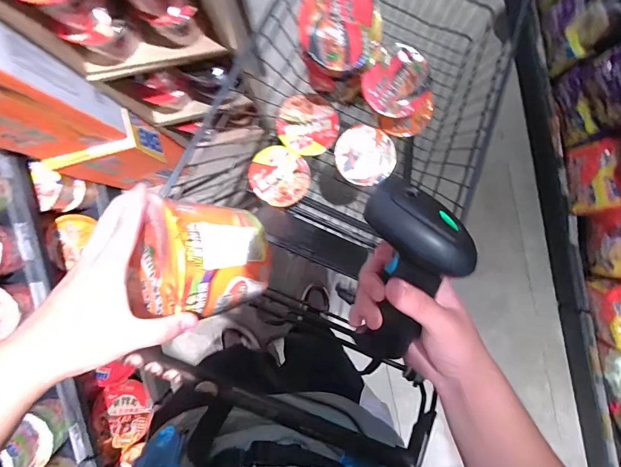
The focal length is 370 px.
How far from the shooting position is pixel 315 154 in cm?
87.4

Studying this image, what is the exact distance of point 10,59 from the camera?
0.631 meters

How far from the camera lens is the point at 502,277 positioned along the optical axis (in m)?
1.452

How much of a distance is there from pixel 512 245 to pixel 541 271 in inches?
5.50

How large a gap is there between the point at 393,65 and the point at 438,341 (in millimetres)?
616

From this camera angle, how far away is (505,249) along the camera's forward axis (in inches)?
56.03

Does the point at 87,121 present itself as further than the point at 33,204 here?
No

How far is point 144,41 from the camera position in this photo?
0.773m

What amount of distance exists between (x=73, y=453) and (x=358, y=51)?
113.0 centimetres

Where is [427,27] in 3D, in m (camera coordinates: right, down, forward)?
(0.282, -0.490, 0.903)

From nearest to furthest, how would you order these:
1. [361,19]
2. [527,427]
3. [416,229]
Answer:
[416,229] < [527,427] < [361,19]

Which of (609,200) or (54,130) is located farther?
(609,200)

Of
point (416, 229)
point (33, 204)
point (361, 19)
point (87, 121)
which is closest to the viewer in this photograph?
point (416, 229)

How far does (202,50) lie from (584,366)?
1.486 m

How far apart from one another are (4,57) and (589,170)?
1408mm

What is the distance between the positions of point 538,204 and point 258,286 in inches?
49.88

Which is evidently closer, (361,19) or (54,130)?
(361,19)

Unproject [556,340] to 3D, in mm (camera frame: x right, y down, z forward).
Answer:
(907, 394, 1307)

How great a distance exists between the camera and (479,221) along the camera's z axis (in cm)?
147.7

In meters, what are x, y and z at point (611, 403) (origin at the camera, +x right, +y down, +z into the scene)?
(0.981, 0.553, 1.133)

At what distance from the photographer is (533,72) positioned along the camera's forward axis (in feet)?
3.984

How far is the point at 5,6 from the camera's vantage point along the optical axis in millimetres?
615

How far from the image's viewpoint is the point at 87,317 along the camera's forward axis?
314mm
